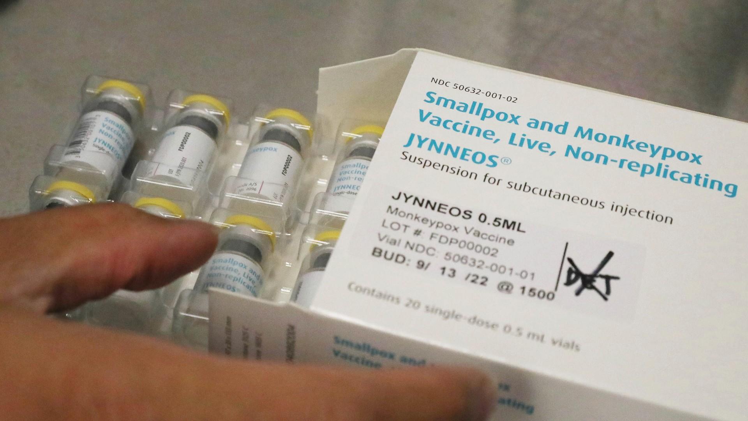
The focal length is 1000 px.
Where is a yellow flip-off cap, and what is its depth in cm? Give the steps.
Position in the image: (253, 224)
Edge pixels: (230, 216), (274, 236)
Size in the image = √((274 − 230)² + (236 − 216)²) = 48 px
Actual size ≈ 1.2 cm
Depth = focal length × actual size ÷ size in the image = 1000 × 1.2 ÷ 48 = 25.0 cm
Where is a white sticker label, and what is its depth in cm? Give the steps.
Position in the image: (501, 254)
Edge pixels: (360, 222), (638, 285)
Size in the image = √((638 − 360)² + (285 − 222)²) = 285 px
Actual size ≈ 6.0 cm
Depth = focal length × actual size ÷ size in the image = 1000 × 6.0 ÷ 285 = 21.1 cm
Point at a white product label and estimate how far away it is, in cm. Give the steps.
Position in the image: (100, 142)
Edge pixels: (65, 150), (133, 134)
Size in the image = √((133 − 65)² + (150 − 134)²) = 70 px
Actual size ≈ 1.9 cm
Depth = focal length × actual size ÷ size in the image = 1000 × 1.9 ÷ 70 = 27.1 cm
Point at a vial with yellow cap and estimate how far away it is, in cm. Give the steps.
Position in the image: (98, 144)
Edge pixels: (64, 205), (132, 84)
Size in the image = √((132 − 64)² + (205 − 84)²) = 139 px
Actual size ≈ 3.8 cm
Depth = focal length × actual size ÷ size in the image = 1000 × 3.8 ÷ 139 = 27.3 cm
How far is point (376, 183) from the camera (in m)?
0.22
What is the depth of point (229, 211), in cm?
26.0
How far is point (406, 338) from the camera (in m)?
0.20
